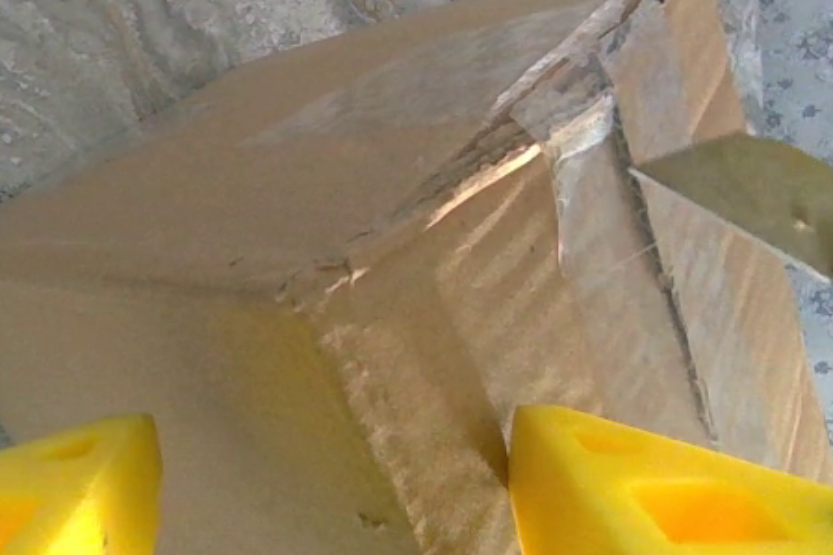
If you want to line up with the knife at <832, 223>, is it a left or a right move?

Right.

With a tolerance of 0.7 in, is the gripper pointed at the cardboard at <390, 238>?

No.

